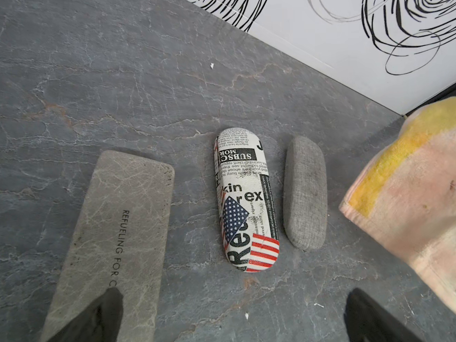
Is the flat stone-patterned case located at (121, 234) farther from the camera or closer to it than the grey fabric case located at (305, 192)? closer
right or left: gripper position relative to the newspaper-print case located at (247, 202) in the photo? left
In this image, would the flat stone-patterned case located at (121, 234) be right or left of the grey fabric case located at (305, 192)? left
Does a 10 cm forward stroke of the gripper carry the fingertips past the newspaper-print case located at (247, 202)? nope
